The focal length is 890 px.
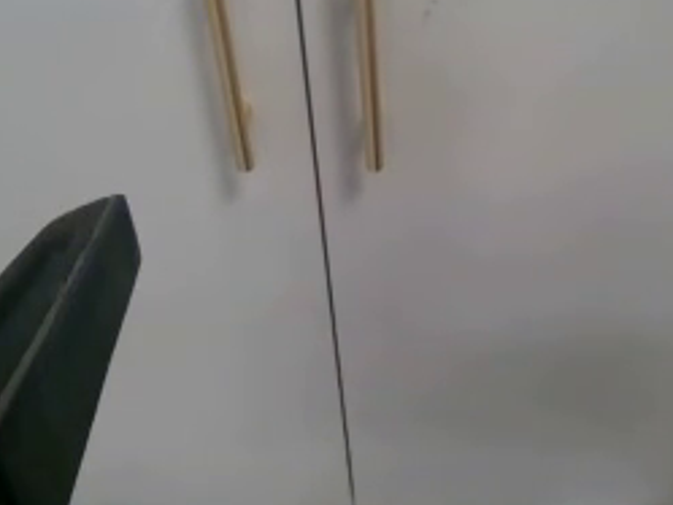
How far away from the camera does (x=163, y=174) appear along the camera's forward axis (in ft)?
1.870

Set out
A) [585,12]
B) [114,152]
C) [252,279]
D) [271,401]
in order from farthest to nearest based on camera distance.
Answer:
[271,401] > [252,279] > [114,152] > [585,12]

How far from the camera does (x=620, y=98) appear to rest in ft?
1.703

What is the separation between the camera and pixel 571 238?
60.1 cm

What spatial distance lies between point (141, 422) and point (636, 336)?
1.358ft

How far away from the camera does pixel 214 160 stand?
56.2 centimetres

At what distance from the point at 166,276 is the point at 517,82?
28.3 cm

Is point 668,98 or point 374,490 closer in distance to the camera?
point 668,98

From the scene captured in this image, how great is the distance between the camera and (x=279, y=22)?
491mm

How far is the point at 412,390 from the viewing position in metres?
0.721

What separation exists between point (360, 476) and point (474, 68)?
1.444 ft

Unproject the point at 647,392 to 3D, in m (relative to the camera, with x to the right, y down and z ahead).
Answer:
(0.260, 0.117, 0.719)

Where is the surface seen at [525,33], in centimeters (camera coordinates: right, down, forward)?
(10.7, -12.4, 49.0)

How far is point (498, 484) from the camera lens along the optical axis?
0.821 meters

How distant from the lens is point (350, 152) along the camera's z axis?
1.817ft

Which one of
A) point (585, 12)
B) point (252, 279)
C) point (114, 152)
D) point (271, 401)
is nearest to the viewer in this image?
point (585, 12)

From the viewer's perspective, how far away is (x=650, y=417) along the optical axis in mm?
743

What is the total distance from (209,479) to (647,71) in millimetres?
533

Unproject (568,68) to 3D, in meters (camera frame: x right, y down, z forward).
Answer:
(0.136, -0.107, 0.505)

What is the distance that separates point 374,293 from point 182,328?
0.487ft

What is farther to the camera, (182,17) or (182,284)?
(182,284)

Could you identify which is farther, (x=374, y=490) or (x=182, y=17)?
(x=374, y=490)

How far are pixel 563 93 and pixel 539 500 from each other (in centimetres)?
46.8
